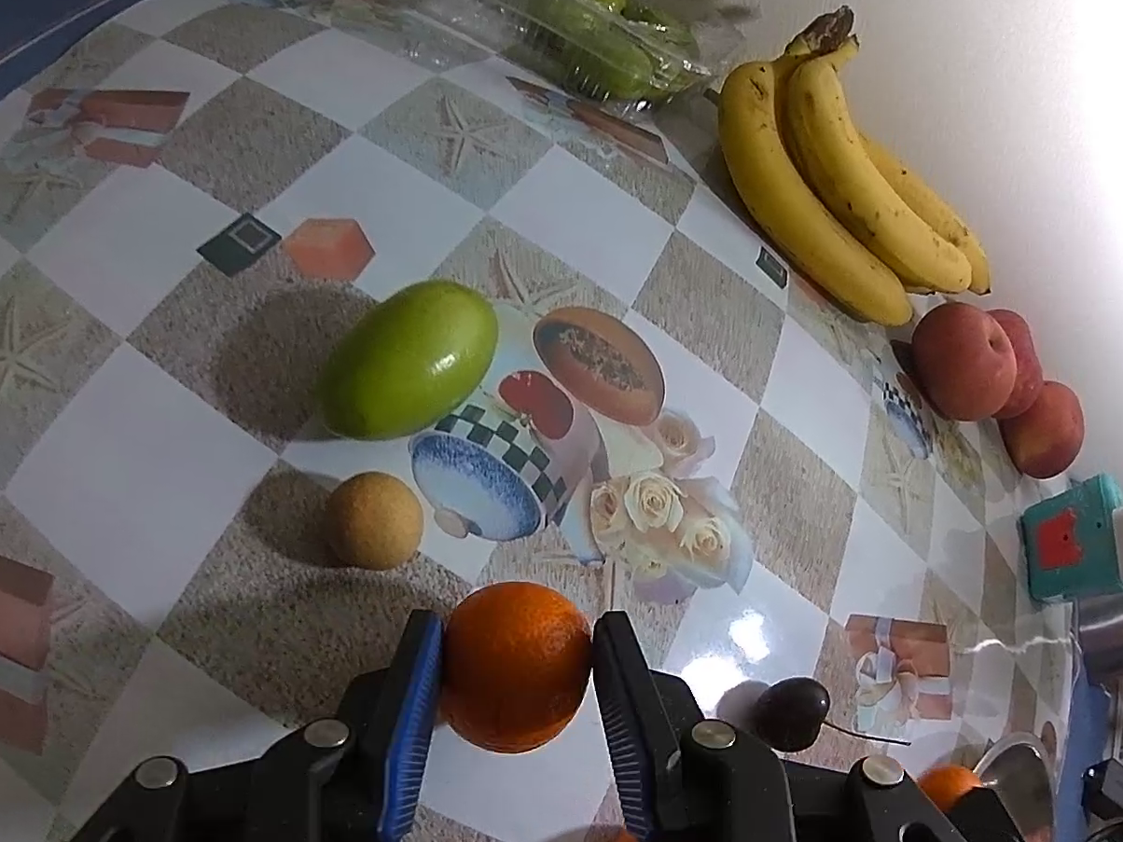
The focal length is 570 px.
Could you tell me the width of the small tan round fruit at x=374, y=518 (cm)?
2.4 cm
Which has the larger depth value, the small tan round fruit at x=374, y=518 or the orange at x=514, y=641?
(A) the orange
(B) the small tan round fruit
B
